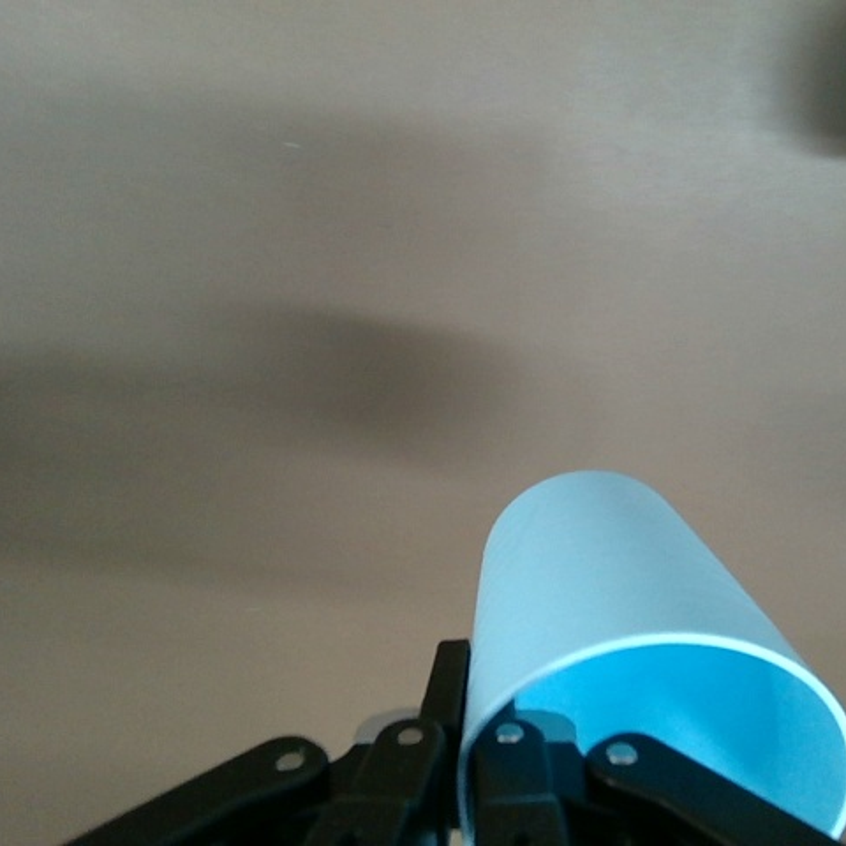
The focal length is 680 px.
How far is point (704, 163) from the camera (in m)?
0.33
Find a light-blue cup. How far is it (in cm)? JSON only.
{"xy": [614, 626], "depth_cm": 11.7}
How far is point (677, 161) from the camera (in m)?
0.33
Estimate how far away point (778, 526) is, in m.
0.40
